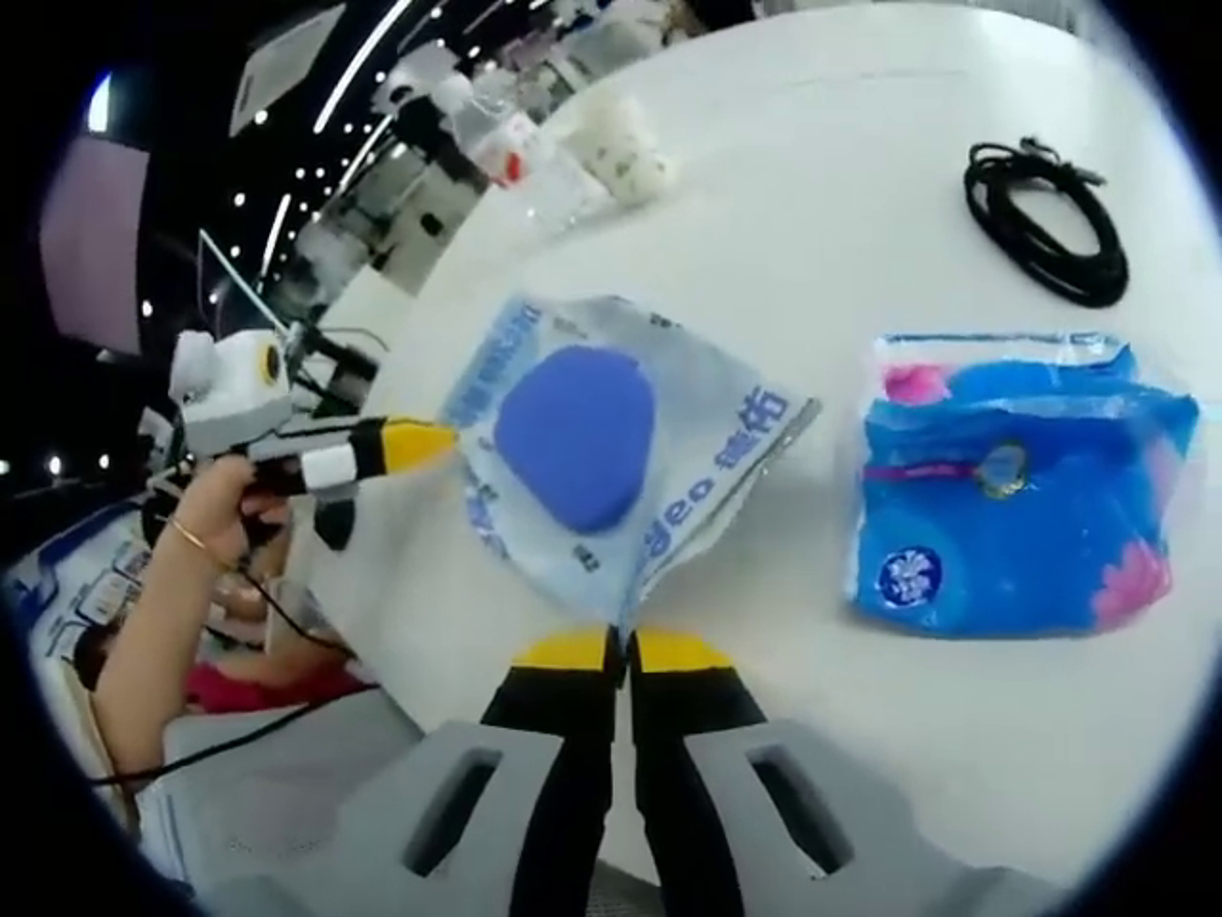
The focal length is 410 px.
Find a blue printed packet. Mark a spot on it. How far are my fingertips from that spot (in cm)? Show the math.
Where the fingertips would meet: pixel (653, 616), depth ~ 12.8 cm
Blue printed packet: pixel (722, 421), depth ~ 14.0 cm
Ahead = object depth - fingertip depth = 14.0 - 12.8 = 1.2 cm
Right of the fingertips ~ 2.5 cm
Down from the fingertips ~ -6.6 cm
Distance = sqrt(ahead**2 + right**2 + down**2) = sqrt(1.2**2 + 2.5**2 + (-6.6)**2) = 7.2 cm
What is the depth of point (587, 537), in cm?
16.7
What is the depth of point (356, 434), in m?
0.202
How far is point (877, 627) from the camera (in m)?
0.098
